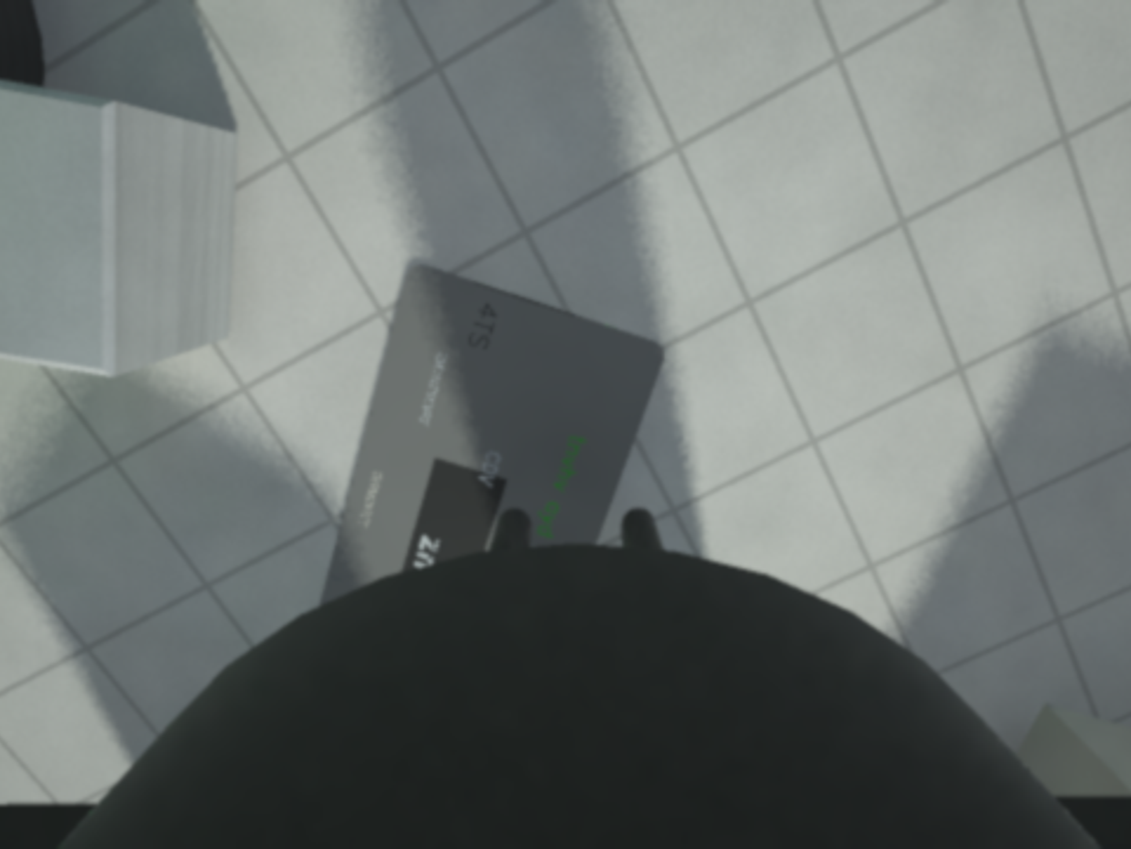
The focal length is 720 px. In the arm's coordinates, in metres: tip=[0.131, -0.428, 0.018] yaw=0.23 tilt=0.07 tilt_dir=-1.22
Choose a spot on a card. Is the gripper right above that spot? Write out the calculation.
Card: pixel (488, 428)
Going straight down, the gripper lands at: (575, 502)
Error right in the picture ≈ -0.018 m
Error up in the picture ≈ 0.016 m
Picture right, in the arm's axes = (cos(yaw), sin(yaw)) = (cos(0.23), sin(0.23)) = (0.974, 0.228)
Picture up, in the arm's axes = (-sin(yaw), cos(yaw)) = (-0.228, 0.974)
Move = error right · picture right + error up · picture up = -0.018 · (0.974, 0.228) + 0.016 · (-0.228, 0.974) = (-0.021, 0.011) m
New position = tip + move = (0.131, -0.428) + (-0.021, 0.011) = (0.110, -0.417) m
Length of the move = √((-0.021)² + 0.011²) = 0.024 m
Lined up (within 0.02 m)? 0.024 ≥ 0.02, so no
